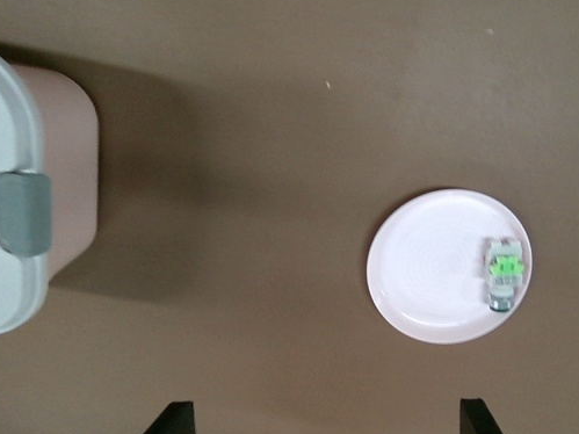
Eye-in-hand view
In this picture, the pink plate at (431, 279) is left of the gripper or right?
right

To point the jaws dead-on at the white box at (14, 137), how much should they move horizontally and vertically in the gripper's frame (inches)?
left 9.1 inches, up 4.6 inches

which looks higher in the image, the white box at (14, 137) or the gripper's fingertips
the white box at (14, 137)

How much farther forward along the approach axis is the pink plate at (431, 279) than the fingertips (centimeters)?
35.4 centimeters

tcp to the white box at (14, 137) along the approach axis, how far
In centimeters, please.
17.0 centimeters

